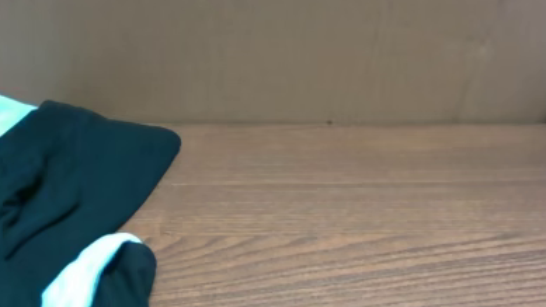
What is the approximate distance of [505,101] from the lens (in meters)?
0.66

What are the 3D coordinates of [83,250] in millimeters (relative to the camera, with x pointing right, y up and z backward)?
(-148, -75, -339)

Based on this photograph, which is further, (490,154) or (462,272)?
(490,154)

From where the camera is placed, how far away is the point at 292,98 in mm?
616

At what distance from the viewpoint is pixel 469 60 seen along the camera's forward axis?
0.62m

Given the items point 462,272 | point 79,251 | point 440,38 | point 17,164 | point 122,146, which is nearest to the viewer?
point 79,251

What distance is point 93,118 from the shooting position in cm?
55.0

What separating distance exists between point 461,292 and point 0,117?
0.51 metres

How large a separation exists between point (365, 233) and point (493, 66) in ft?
1.13

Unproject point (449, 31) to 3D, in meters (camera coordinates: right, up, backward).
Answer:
(0.215, 0.149, -0.593)

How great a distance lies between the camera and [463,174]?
53.3cm

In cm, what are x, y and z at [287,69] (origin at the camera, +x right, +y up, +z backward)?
(1.6, 10.6, -59.3)

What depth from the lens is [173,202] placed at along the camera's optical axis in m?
0.44

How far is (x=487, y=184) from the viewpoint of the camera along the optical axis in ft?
1.70

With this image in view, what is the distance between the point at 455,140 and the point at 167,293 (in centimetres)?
44.1

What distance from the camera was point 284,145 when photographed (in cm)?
57.4

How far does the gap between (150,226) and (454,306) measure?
0.841 feet

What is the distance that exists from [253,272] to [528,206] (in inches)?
11.78

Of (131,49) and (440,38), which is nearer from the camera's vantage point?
(131,49)

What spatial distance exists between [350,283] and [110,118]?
39.9 cm

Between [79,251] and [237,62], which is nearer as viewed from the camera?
[79,251]

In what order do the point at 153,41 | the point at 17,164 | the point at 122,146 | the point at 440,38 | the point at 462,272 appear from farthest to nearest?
the point at 440,38 > the point at 153,41 > the point at 122,146 > the point at 17,164 > the point at 462,272

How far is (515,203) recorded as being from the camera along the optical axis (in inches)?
19.04
